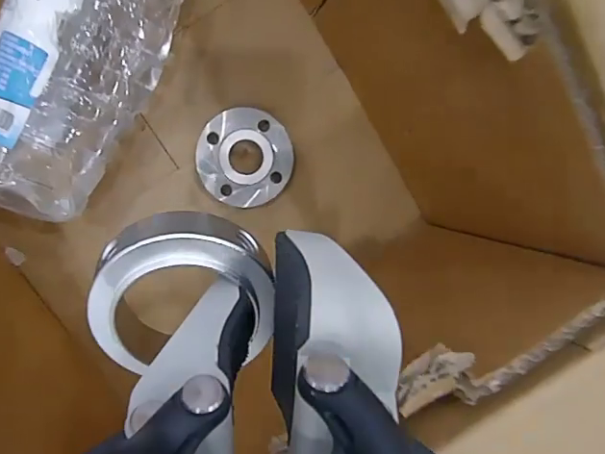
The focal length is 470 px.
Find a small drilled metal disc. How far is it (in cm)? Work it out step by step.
Pixel: (207, 160)
Edge pixels: (245, 107), (245, 208)
Size in the image = 208 − 107 = 101 px
True size ≈ 5.9 cm
Distance from the camera = focal length × true size ÷ size in the image = 470 × 5.9 ÷ 101 = 27.5 cm
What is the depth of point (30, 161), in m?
0.214
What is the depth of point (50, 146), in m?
0.216
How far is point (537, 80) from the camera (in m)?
0.137
